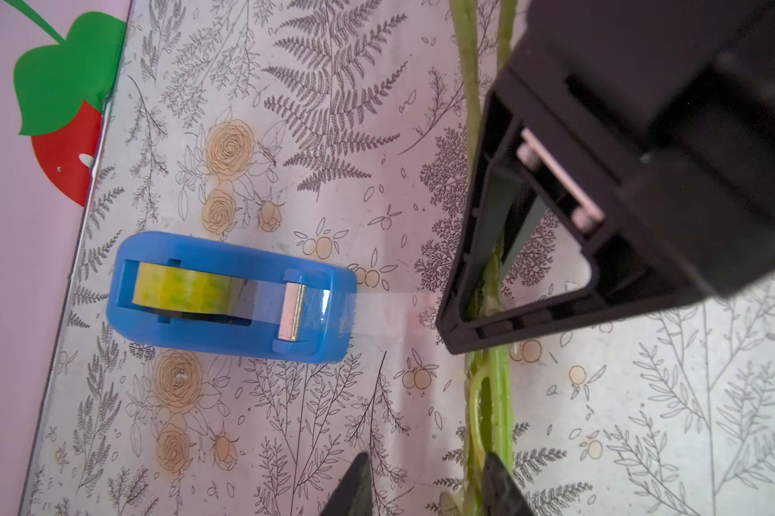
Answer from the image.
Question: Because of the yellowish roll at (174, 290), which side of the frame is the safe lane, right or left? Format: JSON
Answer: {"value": "right"}

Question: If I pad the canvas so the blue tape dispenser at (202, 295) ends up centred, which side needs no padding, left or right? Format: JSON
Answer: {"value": "right"}

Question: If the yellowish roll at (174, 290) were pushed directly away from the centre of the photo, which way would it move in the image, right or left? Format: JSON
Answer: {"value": "left"}

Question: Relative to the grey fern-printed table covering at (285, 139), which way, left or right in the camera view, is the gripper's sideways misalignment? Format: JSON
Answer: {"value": "right"}

